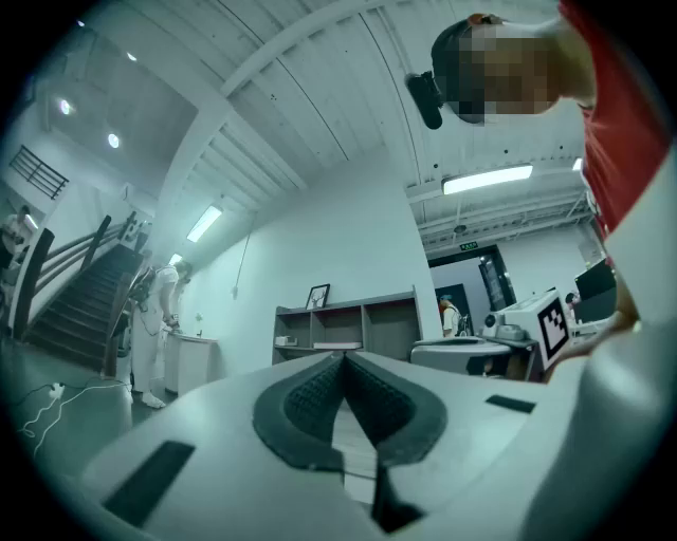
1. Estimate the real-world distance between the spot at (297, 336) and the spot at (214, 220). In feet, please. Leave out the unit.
6.6
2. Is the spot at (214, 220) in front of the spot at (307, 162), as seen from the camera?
no
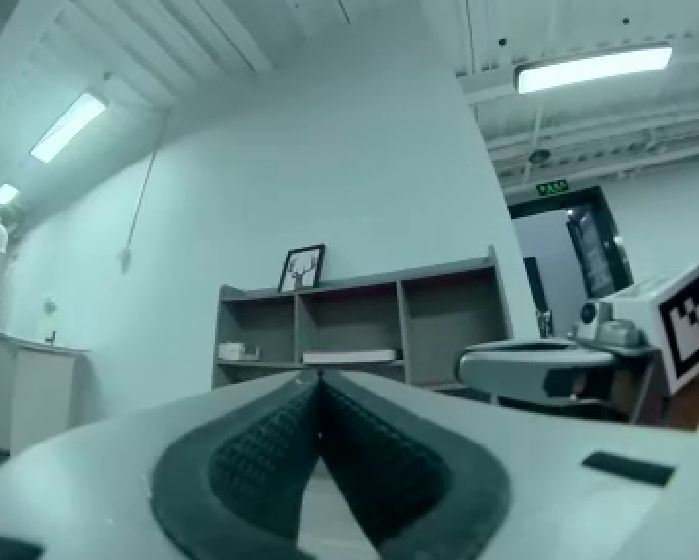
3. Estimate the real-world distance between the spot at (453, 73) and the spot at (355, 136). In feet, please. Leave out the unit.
1.7
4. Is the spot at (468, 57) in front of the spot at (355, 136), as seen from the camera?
no
